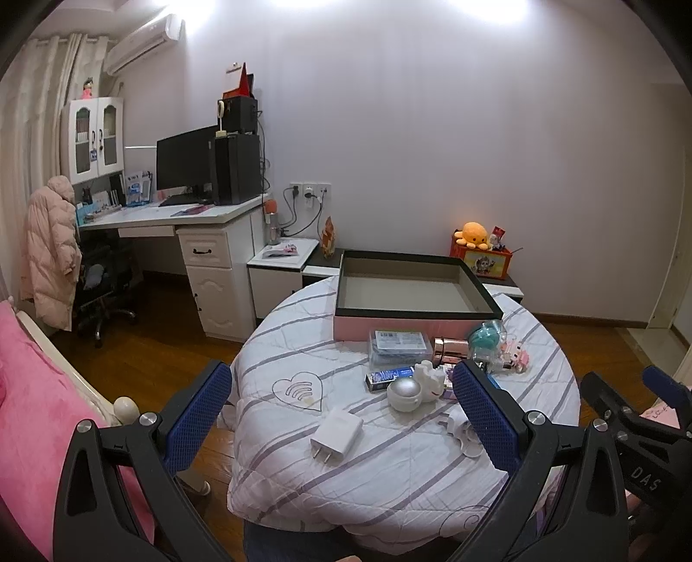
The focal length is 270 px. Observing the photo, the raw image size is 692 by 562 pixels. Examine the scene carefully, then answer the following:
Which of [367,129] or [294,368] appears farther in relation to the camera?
[367,129]

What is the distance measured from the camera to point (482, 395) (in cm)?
8.0

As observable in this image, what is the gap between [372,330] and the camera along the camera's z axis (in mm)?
390

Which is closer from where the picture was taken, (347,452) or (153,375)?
(347,452)

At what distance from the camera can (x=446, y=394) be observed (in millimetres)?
305

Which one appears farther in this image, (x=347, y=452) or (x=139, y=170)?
(x=139, y=170)

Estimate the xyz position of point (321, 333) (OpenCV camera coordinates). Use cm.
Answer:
(-2.9, 7.9, 42.4)

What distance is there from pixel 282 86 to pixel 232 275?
1115mm

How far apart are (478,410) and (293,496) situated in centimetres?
23.9

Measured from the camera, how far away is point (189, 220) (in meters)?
1.087

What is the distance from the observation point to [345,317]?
39.3 centimetres

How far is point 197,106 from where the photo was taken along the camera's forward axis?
129.9 centimetres

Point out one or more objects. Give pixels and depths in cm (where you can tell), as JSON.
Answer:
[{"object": "puffy pink coat", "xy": [50, 255]}, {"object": "white desk", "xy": [208, 260], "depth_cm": 117.0}, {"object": "round tabletop", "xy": [303, 484], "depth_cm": 21.4}, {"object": "silver round ball", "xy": [405, 391], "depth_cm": 28.3}, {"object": "white charger plug", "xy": [336, 435], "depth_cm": 24.7}, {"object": "black monitor", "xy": [186, 162], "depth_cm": 132.0}]

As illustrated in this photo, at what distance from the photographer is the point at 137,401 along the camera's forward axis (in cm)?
94.4

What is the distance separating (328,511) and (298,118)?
1616mm

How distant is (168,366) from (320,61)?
1894 millimetres

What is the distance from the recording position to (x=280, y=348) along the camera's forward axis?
15.17 inches

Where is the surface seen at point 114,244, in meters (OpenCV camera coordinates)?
(-1.570, -0.279, 1.350)
